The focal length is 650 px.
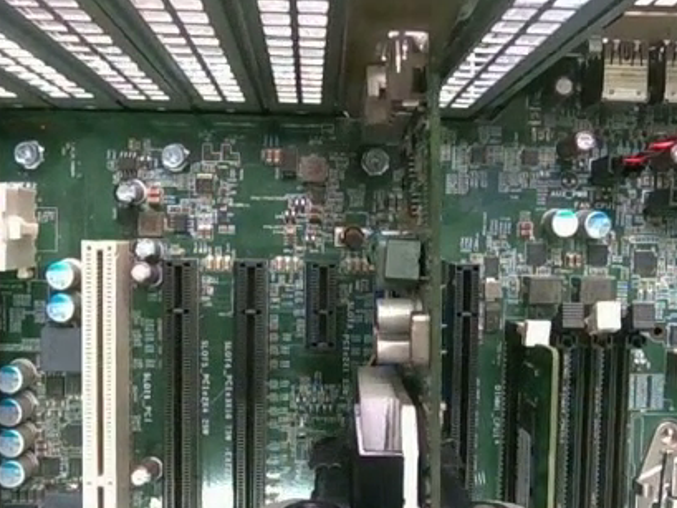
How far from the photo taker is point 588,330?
179 mm

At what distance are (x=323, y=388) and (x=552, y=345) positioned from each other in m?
0.067

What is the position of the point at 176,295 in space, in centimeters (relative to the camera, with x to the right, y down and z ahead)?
(-4.7, 1.2, 18.8)

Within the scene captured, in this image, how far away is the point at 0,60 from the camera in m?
0.140

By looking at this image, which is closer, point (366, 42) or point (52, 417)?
point (366, 42)

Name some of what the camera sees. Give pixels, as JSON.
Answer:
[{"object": "graphics card", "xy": [391, 447]}]

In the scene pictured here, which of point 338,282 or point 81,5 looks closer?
point 81,5

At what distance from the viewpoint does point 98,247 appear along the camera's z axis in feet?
0.578

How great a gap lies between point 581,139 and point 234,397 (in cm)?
12.5

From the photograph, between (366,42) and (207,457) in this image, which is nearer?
(366,42)

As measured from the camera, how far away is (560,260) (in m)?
0.195

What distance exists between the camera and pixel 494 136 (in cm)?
19.4

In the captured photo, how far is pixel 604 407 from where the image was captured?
0.636 feet

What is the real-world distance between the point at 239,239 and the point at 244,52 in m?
0.069

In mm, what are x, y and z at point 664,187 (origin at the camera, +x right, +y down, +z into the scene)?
(98, -20, 195)

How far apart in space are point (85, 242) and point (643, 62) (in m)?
0.161

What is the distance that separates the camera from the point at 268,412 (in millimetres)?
192

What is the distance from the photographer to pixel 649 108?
0.193 meters
